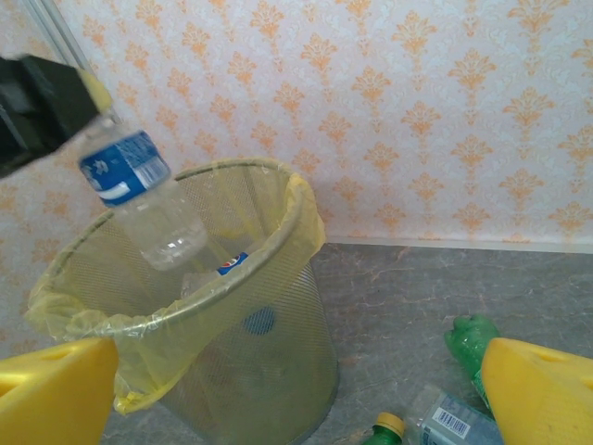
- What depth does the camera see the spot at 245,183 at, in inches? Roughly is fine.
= 18
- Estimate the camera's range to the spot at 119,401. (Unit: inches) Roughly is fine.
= 13
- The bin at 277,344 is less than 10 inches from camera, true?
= No
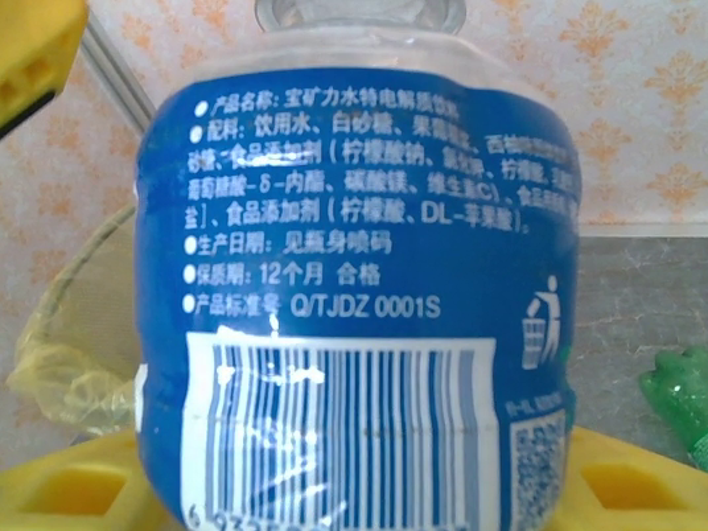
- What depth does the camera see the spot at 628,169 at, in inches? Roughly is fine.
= 22
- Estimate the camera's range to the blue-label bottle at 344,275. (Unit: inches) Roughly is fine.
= 2
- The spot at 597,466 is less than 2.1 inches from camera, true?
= No
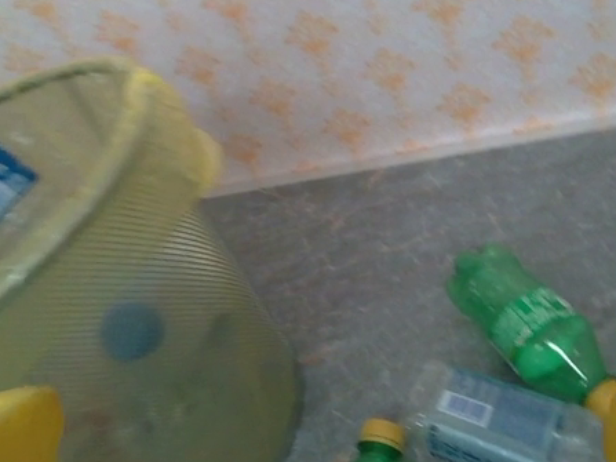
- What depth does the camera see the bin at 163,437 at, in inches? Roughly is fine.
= 13
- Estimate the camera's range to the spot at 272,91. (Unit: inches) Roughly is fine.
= 25
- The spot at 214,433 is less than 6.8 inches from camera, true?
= No
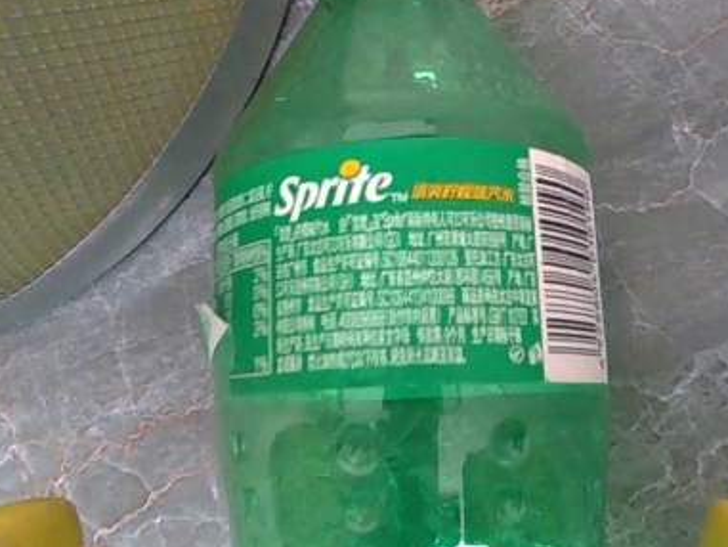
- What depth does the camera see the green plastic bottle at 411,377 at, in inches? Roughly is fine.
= 4
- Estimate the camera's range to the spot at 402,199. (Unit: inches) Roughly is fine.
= 4
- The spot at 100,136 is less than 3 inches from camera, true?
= No
